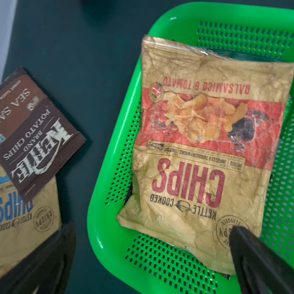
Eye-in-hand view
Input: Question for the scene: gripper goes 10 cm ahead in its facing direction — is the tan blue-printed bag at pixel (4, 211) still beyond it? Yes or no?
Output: Yes.
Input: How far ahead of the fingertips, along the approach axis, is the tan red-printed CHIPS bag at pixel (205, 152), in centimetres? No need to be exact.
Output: Depth-wise, along the approach, the tan red-printed CHIPS bag at pixel (205, 152) lies in front of the fingers by 15 cm.
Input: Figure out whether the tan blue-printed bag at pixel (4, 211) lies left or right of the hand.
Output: Compared with the jaws, the tan blue-printed bag at pixel (4, 211) is off to the left.
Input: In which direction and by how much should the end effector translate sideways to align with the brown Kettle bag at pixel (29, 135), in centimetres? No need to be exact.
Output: Centering the tool tip on the brown Kettle bag at pixel (29, 135) calls for a sideways translation of 26 cm left.
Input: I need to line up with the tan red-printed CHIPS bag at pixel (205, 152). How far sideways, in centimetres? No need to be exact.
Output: The TCP must translate sideways to align with the tan red-printed CHIPS bag at pixel (205, 152), by 8 cm right.
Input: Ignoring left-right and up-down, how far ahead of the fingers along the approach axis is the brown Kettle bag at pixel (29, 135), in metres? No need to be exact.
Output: The gripper's remaining advance to be level with the brown Kettle bag at pixel (29, 135) is 0.25 m.
